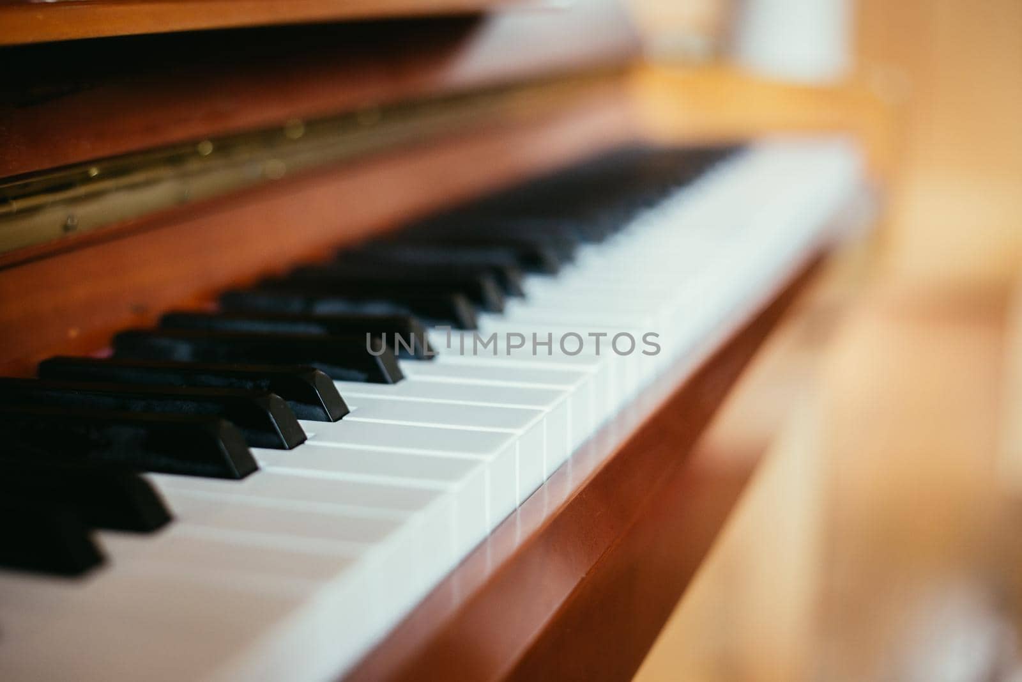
[INFO] depth of the piano key at pixel 270,378: 0.371 m
